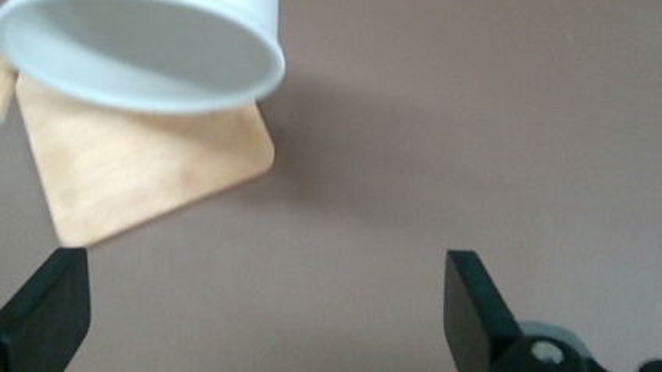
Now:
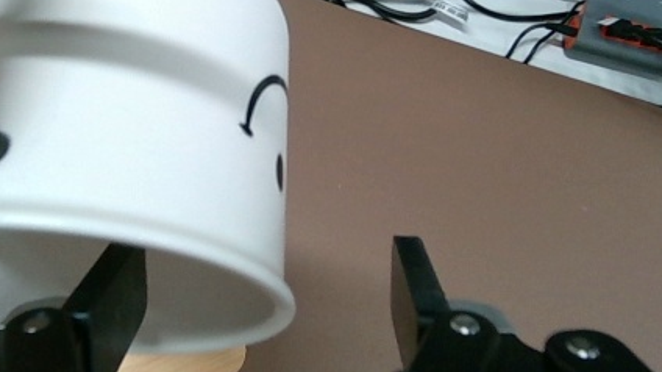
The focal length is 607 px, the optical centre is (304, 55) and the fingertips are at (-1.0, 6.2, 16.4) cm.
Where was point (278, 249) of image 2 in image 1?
[272, 19]
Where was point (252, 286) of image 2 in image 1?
[254, 40]
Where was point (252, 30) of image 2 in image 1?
out of view
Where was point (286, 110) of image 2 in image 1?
out of view
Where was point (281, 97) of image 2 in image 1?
out of view
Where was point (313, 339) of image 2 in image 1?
[330, 147]
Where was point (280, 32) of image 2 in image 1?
out of view
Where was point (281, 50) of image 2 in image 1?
out of view
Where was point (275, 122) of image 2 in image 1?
out of view
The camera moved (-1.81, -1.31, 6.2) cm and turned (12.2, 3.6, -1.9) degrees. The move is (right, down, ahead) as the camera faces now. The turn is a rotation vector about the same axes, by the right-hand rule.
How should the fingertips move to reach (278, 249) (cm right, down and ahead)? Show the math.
In image 1: (272, 19)
Lens distortion: small
Corrected for the turn = (272, 19) rotated by (-12.2, -3.6, 1.9) degrees = (232, 147)
Parallax in y = 147 - 249 = -102 px
Pixels from centre = 147 - 55 = 92 px
Depth = (focal length * move down - pixels from centre * move ahead) / parallax = (607 * (-1.31) - 92 * 6.2) / (-102) = (-795.17 - 570.4) / (-102) = -1365.57 / (-102) = 13.4 cm
Right of the camera = (x - centre x) * depth / focal length = (278 - 304) * 13.4 / 607 = -0.6 cm
Down from the camera = (y - centre y) * depth / focal length = (249 - 55) * 13.4 / 607 = 4.3 cm
Offset = (right, down, depth) - fingertips = (-0.6, 4.3, 13.4) - (-1.0, 6.2, 16.4) = (0.4, -1.9, -3.0) cm
Between the fingers? no
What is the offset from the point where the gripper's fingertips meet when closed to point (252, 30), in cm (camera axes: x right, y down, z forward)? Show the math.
In image 1: out of view, so can't triangulate
Depth by eye ≈ 14.9 cm
Right of the camera = (x - centre x) * depth / focal length = (252 - 304) * 14.9 / 607 = -1.3 cm
Down from the camera = (y - centre y) * depth / focal length = (30 - 55) * 14.9 / 607 = -0.6 cm
Offset = (right, down, depth) - fingertips = (-1.3, -0.6, 14.9) - (-1.0, 6.2, 16.4) = (-0.3, -6.8, -1.5) cm
Between the fingers? no
